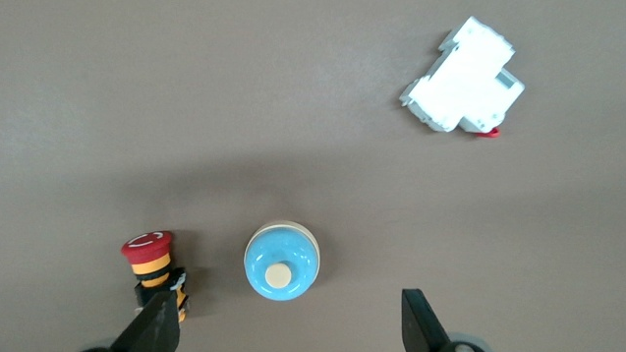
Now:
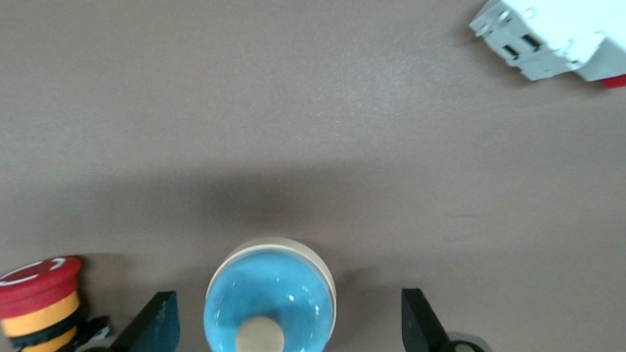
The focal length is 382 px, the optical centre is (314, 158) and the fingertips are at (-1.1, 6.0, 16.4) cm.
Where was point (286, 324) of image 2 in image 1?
[292, 267]
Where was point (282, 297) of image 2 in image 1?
[290, 253]
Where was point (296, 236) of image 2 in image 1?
[297, 219]
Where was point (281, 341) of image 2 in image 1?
[290, 276]
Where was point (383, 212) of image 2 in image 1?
[347, 206]
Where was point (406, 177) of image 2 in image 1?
[361, 185]
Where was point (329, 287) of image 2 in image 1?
[315, 249]
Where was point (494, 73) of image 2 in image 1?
[413, 125]
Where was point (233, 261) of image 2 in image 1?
[261, 233]
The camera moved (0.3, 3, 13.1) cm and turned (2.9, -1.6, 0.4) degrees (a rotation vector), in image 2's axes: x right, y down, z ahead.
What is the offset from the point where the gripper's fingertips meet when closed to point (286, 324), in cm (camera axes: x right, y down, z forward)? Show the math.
Same point in image 1: (292, 267)
Lens distortion: small
Corrected for the turn = (292, 267) rotated by (-2.9, 1.6, -0.4) degrees = (303, 288)
Disparity in y = 288 - 324 = -36 px
Pixels from centre = 288 - 158 = 130 px
Depth = (focal length * move down - pixels from centre * move ahead) / disparity = (382 * 3 - 130 * 13.1) / (-36) = (1146 - 1703) / (-36) = -557 / (-36) = 15.5 cm
Right of the camera = (x - centre x) * depth / focal length = (286 - 314) * 15.5 / 382 = -1.1 cm
Down from the camera = (y - centre y) * depth / focal length = (324 - 158) * 15.5 / 382 = 6.7 cm
Offset = (right, down, depth) - fingertips = (-1.1, 6.7, 15.5) - (-1.1, 6.0, 16.4) = (0.0, 0.7, -0.9) cm
If I closed now, would that point be between the fingertips? yes
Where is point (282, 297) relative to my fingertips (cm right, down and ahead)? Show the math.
Same point in image 1: (290, 253)
Lens distortion: small
Corrected for the turn = (290, 253) rotated by (-2.9, 1.6, -0.4) degrees = (301, 274)
Disparity in y = 274 - 297 = -23 px
Pixels from centre = 274 - 158 = 116 px
Depth = (focal length * move down - pixels from centre * move ahead) / disparity = (382 * 3 - 116 * 13.1) / (-23) = (1146 - 1519.6) / (-23) = -373.6 / (-23) = 16.2 cm
Right of the camera = (x - centre x) * depth / focal length = (282 - 314) * 16.2 / 382 = -1.4 cm
Down from the camera = (y - centre y) * depth / focal length = (297 - 158) * 16.2 / 382 = 5.9 cm
Offset = (right, down, depth) - fingertips = (-1.4, 5.9, 16.2) - (-1.1, 6.0, 16.4) = (-0.3, -0.1, -0.2) cm
If I closed now, would that point be between the fingertips? yes
